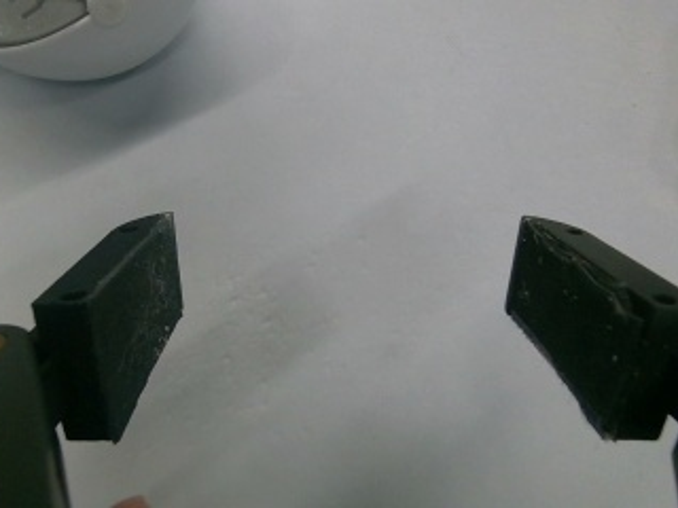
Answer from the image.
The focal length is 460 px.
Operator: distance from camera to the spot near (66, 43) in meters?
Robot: 0.122
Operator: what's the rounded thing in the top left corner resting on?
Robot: A whitish surface.
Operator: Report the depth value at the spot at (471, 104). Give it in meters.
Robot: 0.179
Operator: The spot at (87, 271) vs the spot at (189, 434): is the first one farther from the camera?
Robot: No.
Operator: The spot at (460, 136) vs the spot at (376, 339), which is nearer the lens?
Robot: spot at (376, 339)
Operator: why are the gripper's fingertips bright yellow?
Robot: They aren't, they're black.
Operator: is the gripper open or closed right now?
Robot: The gripper is open, with its two jaws well apart.
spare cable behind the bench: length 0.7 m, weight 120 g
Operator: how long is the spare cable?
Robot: The spare cable is 0.7 m long.
